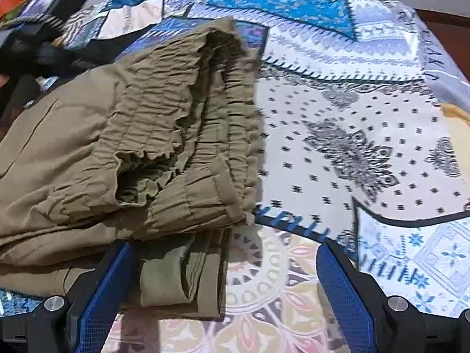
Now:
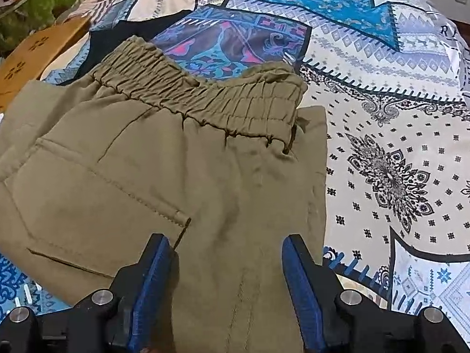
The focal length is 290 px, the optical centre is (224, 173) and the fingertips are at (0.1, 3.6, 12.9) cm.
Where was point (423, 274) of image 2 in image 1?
[394, 239]
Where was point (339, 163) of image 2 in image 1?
[295, 143]
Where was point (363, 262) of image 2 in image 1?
[323, 225]
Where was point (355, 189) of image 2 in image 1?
[312, 164]
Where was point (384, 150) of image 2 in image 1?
[345, 132]
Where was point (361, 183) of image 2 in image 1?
[319, 158]
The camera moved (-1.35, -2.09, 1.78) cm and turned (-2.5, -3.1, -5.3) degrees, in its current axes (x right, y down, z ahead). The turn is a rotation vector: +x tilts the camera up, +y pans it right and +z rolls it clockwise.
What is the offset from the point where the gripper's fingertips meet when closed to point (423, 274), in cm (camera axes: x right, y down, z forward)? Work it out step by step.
In image 1: (394, 239)
Lens distortion: too large to triangulate
Depth: about 17.3 cm
Right of the camera: about 15.2 cm
Down from the camera: about 7.7 cm
From the fingertips = (right, down, depth) - fingertips = (15.2, 7.7, 17.3) - (0.1, 3.6, 12.9) = (15.1, 4.1, 4.4) cm
Would closing now pinch that exact spot? no
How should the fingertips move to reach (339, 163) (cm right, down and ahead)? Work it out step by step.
In image 1: (295, 143)
Lens distortion: small
Corrected for the turn = (295, 143) rotated by (2.5, 3.1, 5.3) degrees = (315, 137)
Parallax in y = 137 - 163 = -26 px
Pixels from centre = 137 - 173 = -36 px
Depth = (focal length * move down - pixels from centre * move ahead) / parallax = (290 * (-2.09) - (-36) * 1.78) / (-26) = (-606.1 - (-64.08)) / (-26) = -542.02 / (-26) = 20.8 cm
Right of the camera: about 8.7 cm
Down from the camera: about -0.8 cm
From the fingertips = (right, down, depth) - fingertips = (8.7, -0.8, 20.8) - (0.1, 3.6, 12.9) = (8.6, -4.4, 7.9) cm
Would closing now pinch that exact spot? no
